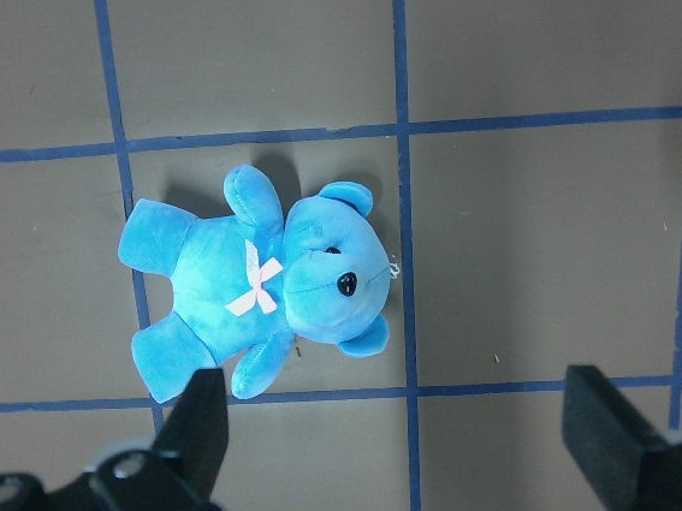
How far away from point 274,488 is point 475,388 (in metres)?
0.205

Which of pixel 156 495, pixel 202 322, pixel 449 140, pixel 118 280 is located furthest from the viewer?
pixel 118 280

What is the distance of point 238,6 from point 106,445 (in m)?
0.403

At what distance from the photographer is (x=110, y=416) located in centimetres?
51.0

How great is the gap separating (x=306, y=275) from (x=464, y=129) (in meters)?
0.182

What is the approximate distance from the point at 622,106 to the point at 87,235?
0.462 m

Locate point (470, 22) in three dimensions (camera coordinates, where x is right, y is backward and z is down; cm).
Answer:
(10.4, -44.1, -18.7)

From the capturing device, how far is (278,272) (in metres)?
0.421

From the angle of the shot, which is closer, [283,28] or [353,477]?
[283,28]

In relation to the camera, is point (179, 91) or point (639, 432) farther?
point (179, 91)

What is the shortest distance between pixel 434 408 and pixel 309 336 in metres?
0.154

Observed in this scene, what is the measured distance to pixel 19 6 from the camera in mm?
452

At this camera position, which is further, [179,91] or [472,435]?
[472,435]

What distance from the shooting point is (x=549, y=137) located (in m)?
0.456

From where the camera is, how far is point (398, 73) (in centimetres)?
44.9

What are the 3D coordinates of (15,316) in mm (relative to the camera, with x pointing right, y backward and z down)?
(-289, -498, 54)

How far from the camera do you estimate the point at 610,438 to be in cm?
11.8

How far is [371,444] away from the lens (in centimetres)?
50.5

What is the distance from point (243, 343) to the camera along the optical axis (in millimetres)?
432

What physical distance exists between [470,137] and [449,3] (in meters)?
0.108

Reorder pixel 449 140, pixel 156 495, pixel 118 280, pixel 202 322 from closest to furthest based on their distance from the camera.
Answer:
1. pixel 156 495
2. pixel 202 322
3. pixel 449 140
4. pixel 118 280

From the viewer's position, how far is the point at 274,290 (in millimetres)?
422

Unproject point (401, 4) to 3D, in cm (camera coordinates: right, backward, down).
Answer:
(4.8, -44.0, -20.1)
